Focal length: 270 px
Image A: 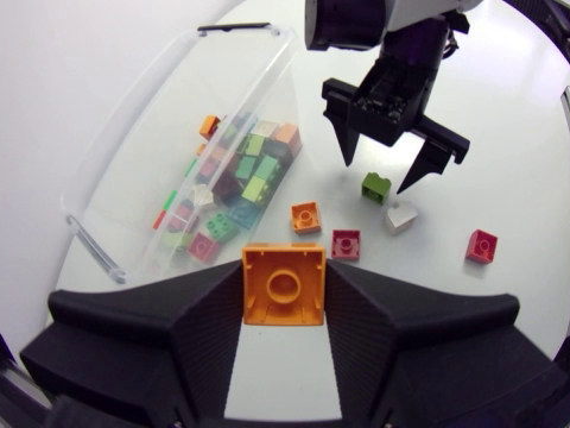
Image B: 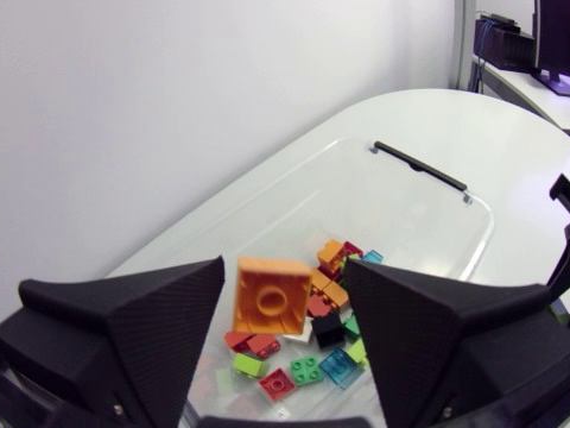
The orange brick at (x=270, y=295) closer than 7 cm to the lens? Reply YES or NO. NO
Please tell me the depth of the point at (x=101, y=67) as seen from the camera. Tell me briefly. Around 27.2 cm.
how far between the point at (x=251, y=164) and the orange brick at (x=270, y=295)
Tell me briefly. Estimated: 48.7 cm.
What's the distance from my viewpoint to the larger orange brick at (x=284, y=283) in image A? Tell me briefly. The camera is 10.6 cm from the larger orange brick at (x=284, y=283) in image A.
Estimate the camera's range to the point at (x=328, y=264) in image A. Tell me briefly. 10.0 cm, roughly.
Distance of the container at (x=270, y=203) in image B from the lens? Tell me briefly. It's about 25.5 cm away.
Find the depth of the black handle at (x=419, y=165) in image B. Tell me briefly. Depth: 22.6 cm.
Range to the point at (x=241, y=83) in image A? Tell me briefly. 33.9 cm.
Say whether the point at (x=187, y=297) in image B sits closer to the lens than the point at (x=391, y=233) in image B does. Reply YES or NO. YES
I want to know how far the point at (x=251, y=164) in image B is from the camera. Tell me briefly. Looks like 57.0 cm.
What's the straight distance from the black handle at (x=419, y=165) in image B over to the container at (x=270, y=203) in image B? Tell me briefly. I'd say 14.7 cm.
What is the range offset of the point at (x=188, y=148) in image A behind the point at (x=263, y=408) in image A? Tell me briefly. 10.0 cm more distance.
